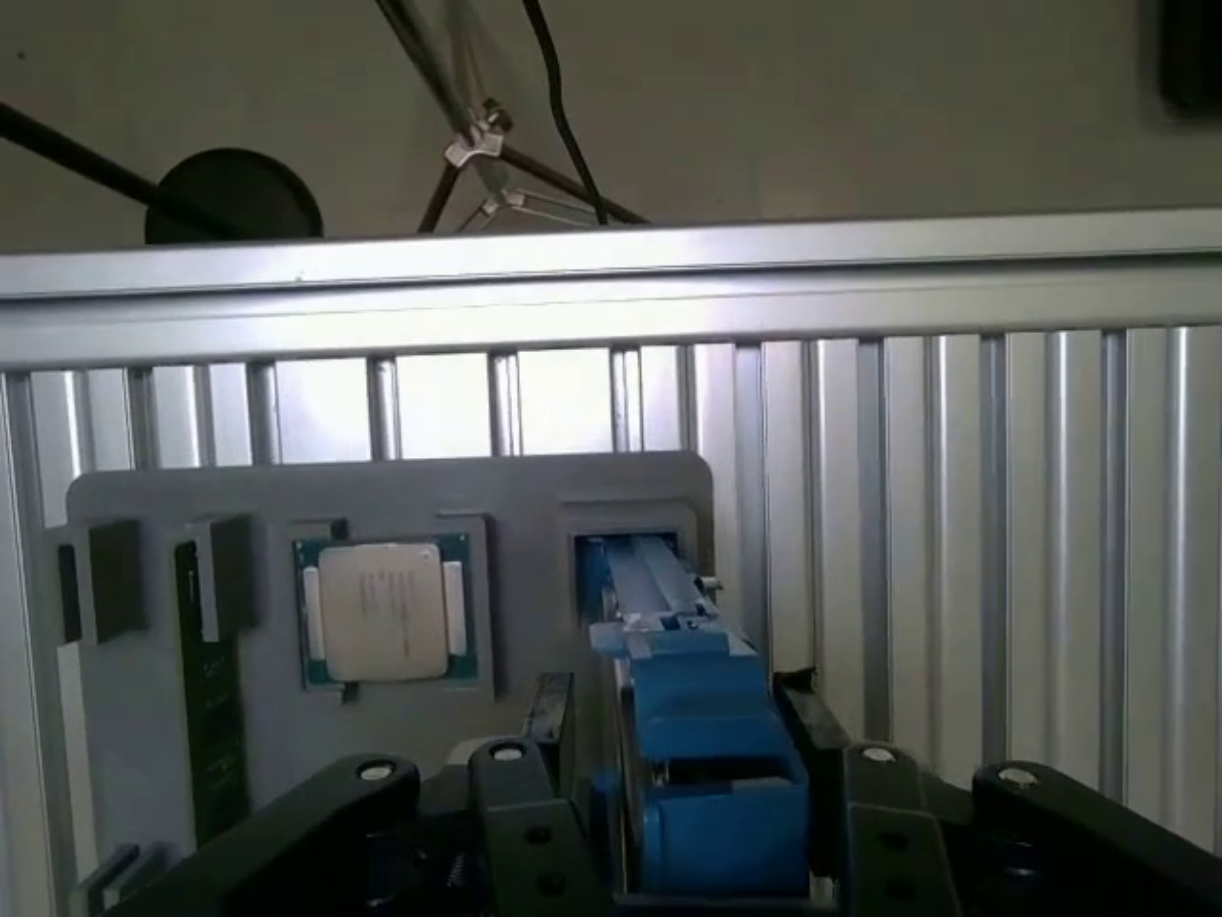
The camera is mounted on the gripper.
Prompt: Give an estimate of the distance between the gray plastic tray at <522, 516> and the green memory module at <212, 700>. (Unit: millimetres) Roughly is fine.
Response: They're about 109 mm apart.

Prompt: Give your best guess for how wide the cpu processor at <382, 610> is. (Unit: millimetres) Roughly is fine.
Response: It measures about 52 mm.

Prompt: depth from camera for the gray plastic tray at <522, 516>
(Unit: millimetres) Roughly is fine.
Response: That's 242 mm.

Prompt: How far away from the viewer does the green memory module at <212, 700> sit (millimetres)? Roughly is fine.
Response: The camera is 229 mm from the green memory module at <212, 700>.

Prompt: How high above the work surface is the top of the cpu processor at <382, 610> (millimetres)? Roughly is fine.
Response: It reaches 19 mm.

